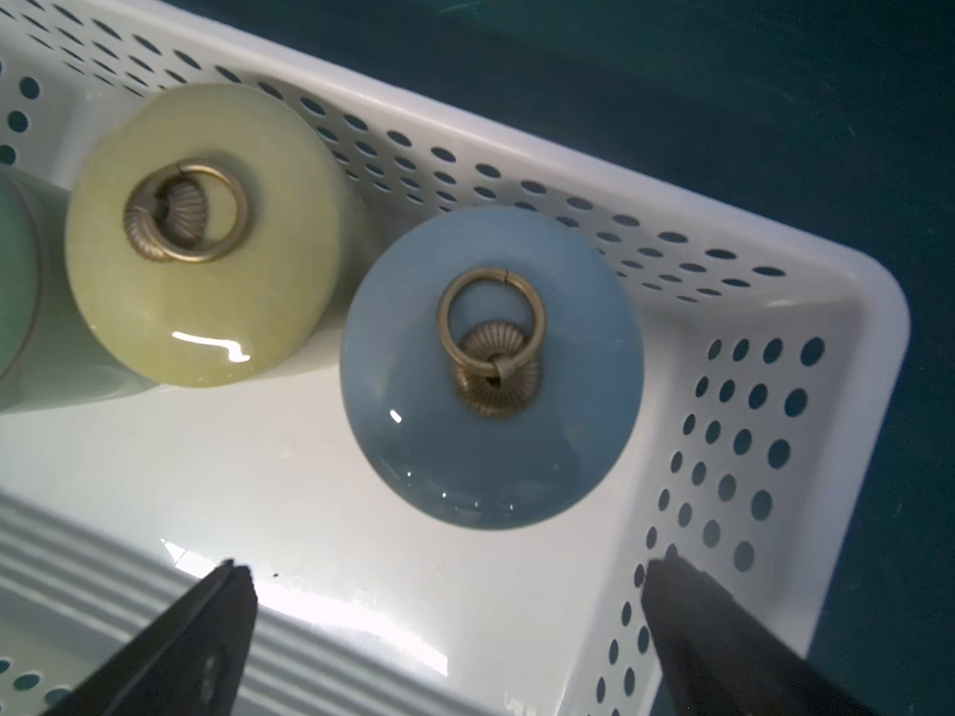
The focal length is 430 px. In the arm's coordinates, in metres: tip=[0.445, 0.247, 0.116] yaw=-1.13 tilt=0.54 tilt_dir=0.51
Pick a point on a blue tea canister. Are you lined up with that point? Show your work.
Blue tea canister: pixel (492, 367)
Where the gripper would land: (452, 490)
Error right in the picture ≈ 0.011 m
Error up in the picture ≈ 0.048 m
Picture right, in the arm's axes = (cos(yaw), sin(yaw)) = (cos(-1.13), sin(-1.13)) = (0.427, -0.904)
Picture up, in the arm's axes = (-sin(yaw), cos(yaw)) = (0.904, 0.427)
Move = error right · picture right + error up · picture up = 0.011 · (0.427, -0.904) + 0.048 · (0.904, 0.427) = (0.048, 0.011) m
New position = tip + move = (0.445, 0.247) + (0.048, 0.011) = (0.493, 0.258) m
Distance to move = √(0.048² + 0.011²) = 0.049 m
Lined up (within 0.02 m)? 0.049 ≥ 0.02, so no
